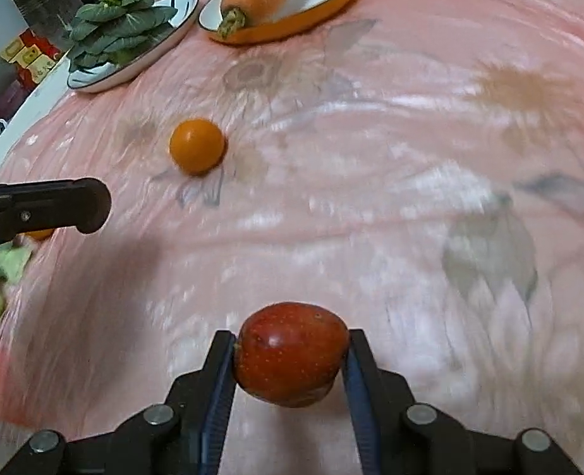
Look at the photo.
Question: Find the depth of point (574, 214).
Answer: 15.7 centimeters

Question: Compared with point (170, 309), is point (146, 128) closer to the camera?
Answer: no

Question: What is the distance between the camera and point (445, 164)?
Answer: 19.0 centimeters

Question: I'd like the distance from the camera to point (193, 412).
Answer: 8.1 centimeters

Question: What's the 3D distance point (193, 412) to point (170, 309)?
Answer: 12.3 centimeters

